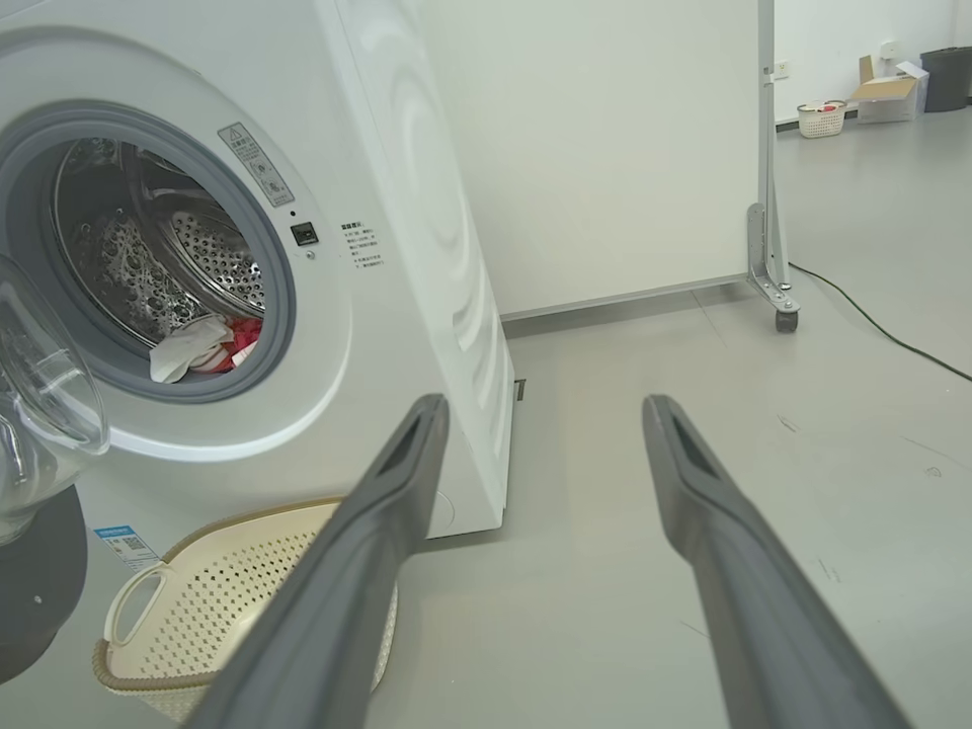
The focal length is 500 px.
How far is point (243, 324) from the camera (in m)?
0.641
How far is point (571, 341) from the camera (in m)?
1.130
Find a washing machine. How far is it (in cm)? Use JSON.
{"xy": [186, 150], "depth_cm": 42.1}
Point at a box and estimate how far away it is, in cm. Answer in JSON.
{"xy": [893, 94], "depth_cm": 231.4}
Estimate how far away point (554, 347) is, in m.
1.118
